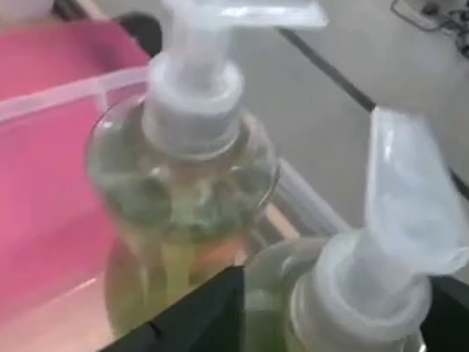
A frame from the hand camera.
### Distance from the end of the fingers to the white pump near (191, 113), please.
It measures 55 millimeters.

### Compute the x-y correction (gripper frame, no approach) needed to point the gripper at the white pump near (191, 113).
Move the gripper 35 millimeters to the left and 41 millimeters up.

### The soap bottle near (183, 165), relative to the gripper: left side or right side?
Left for the soap bottle near (183, 165).

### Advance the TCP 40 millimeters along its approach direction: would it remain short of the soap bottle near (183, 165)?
No.

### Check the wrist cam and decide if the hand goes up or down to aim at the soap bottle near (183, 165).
Direction: up.

